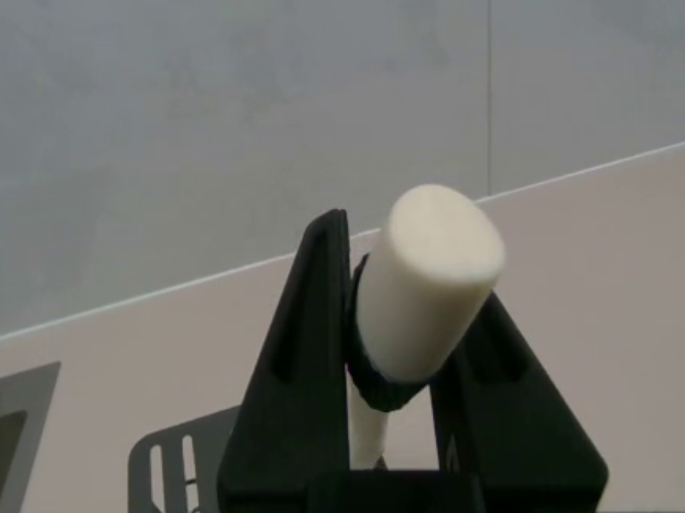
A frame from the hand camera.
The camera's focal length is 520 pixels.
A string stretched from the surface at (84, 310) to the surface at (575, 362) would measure 54.4 centimetres.
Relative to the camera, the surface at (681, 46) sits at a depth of 58.0 centimetres.
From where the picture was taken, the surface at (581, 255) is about 53.3 centimetres away.
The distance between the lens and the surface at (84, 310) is 61.9 centimetres.
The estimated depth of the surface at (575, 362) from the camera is 43.5 centimetres.
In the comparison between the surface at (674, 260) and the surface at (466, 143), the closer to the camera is the surface at (674, 260).
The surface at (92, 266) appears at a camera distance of 58.9 centimetres.
